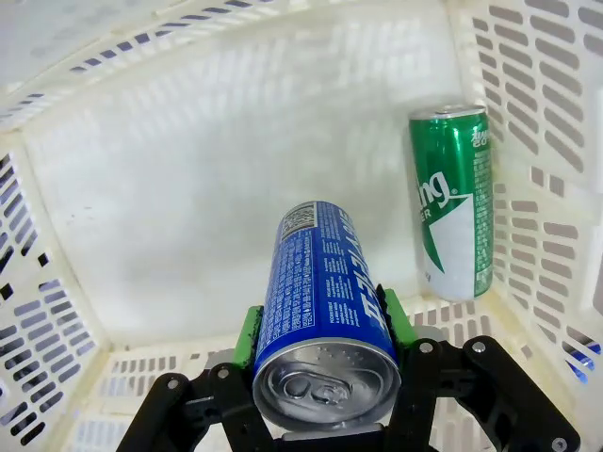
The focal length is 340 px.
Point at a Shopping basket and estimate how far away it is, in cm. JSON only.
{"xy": [189, 141], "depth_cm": 22.7}
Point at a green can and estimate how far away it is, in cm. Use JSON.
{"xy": [454, 201], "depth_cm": 19.7}
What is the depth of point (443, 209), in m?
0.204
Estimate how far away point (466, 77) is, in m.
0.202
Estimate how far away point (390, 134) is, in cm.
22.6
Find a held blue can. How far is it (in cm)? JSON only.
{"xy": [320, 273], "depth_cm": 13.5}
